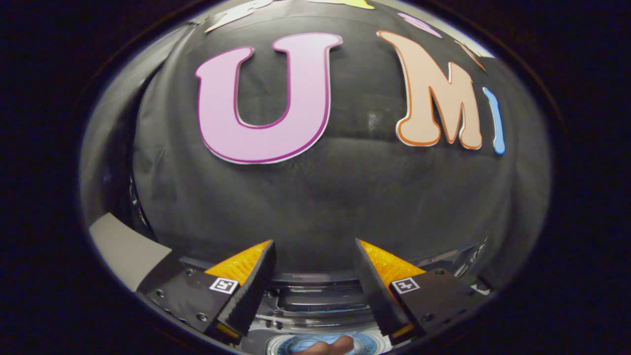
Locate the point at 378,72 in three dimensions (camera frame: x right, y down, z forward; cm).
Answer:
(10.2, -22.0, 19.9)

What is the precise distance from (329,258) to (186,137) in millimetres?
462

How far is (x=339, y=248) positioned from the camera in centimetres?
33.2

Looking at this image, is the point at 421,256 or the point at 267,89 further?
the point at 421,256

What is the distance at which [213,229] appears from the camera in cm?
33.5

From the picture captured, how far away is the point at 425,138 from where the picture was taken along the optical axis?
0.229 m

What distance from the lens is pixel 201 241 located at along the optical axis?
1.162 ft

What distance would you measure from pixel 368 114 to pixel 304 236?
29.4 centimetres

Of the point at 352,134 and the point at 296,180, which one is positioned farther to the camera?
the point at 296,180

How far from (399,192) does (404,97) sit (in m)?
0.200

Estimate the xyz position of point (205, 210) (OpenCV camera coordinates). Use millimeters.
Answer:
(-273, 73, 317)

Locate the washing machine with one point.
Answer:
[316, 301]

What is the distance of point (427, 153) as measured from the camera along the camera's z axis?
24.7cm

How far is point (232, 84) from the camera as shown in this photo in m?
0.213

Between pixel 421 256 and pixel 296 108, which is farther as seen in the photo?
pixel 421 256

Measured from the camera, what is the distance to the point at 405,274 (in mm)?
77

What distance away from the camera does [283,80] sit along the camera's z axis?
0.215 meters

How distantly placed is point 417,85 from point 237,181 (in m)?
0.396
